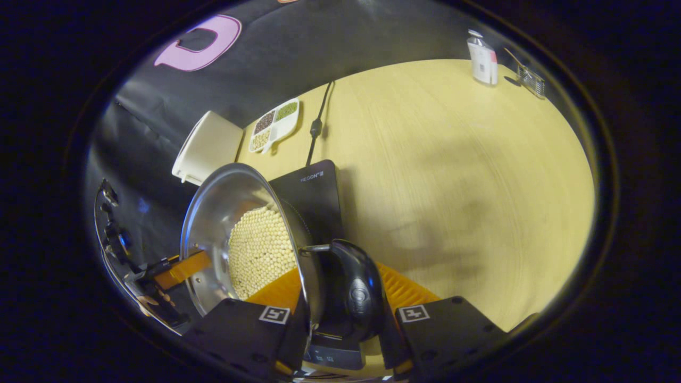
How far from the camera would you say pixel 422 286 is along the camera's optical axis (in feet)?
0.282

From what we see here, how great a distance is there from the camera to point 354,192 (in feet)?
0.776

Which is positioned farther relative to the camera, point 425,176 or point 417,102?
point 417,102

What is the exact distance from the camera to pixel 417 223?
18.6cm

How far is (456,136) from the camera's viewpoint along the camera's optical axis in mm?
195

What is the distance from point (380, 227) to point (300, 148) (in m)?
0.221

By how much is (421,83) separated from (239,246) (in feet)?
1.539

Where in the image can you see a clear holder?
(527,79)

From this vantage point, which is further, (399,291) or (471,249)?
(471,249)

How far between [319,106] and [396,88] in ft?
0.593

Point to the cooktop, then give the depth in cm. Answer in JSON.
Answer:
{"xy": [313, 191], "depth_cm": 19.5}

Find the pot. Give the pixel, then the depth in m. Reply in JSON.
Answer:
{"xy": [218, 207], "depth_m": 0.204}

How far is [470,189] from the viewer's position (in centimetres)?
16.9

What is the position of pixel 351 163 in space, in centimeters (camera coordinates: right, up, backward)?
(1.6, 5.7, -25.5)

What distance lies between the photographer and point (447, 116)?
209mm

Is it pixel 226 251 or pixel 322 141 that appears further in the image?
pixel 322 141

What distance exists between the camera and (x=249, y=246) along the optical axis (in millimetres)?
196

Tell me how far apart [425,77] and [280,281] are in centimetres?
45.8

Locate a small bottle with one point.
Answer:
[482,56]

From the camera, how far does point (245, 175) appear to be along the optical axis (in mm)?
168

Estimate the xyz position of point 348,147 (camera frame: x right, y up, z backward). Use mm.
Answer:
(12, 89, -268)
